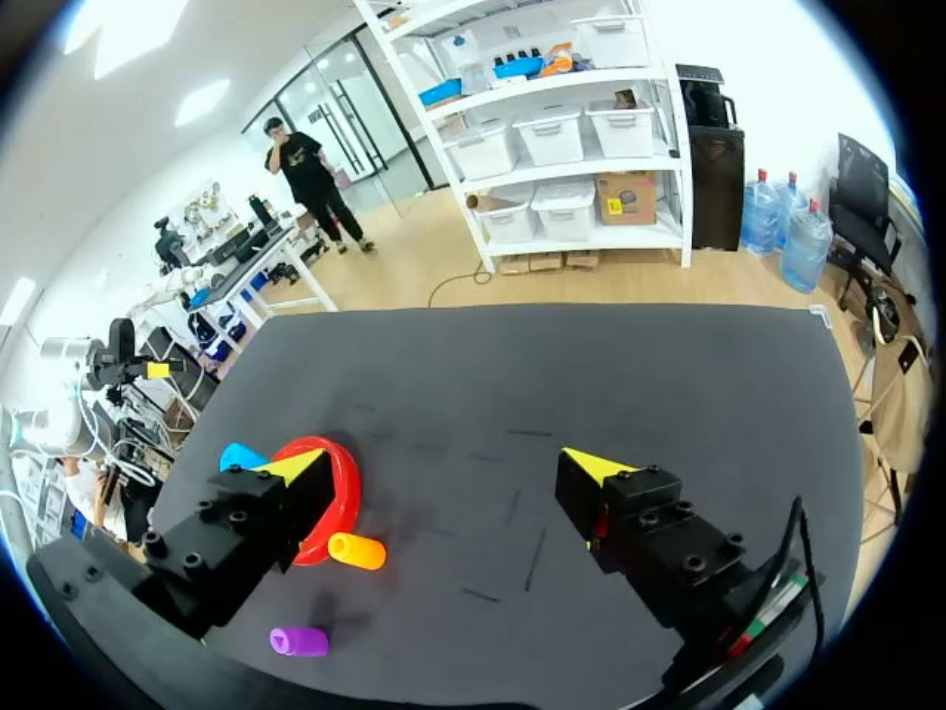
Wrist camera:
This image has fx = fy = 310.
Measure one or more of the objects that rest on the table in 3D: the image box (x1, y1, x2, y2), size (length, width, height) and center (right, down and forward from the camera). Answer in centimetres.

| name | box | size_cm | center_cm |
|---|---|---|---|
| orange plastic cup | [328, 532, 386, 571] | [3.1, 2.9, 5.3] | [-9.9, 18.2, 23.3] |

